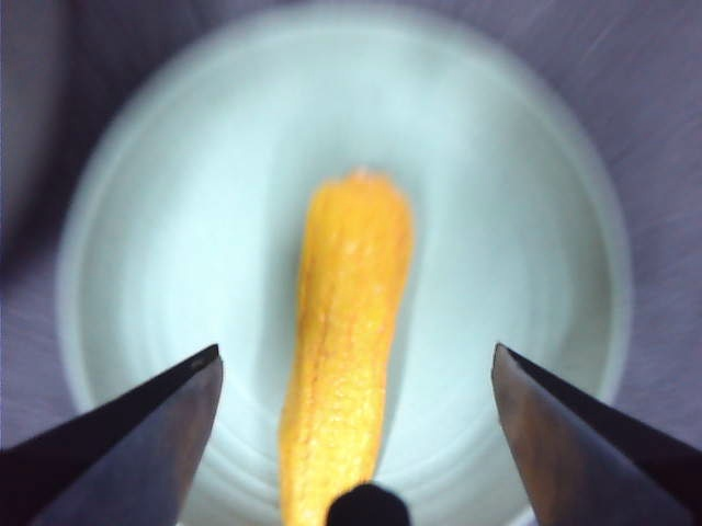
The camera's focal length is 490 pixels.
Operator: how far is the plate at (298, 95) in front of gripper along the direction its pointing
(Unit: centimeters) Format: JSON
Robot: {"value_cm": 8.3}
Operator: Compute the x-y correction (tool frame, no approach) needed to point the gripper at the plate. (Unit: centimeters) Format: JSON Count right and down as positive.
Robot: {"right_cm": -2.3, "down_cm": -6.3}
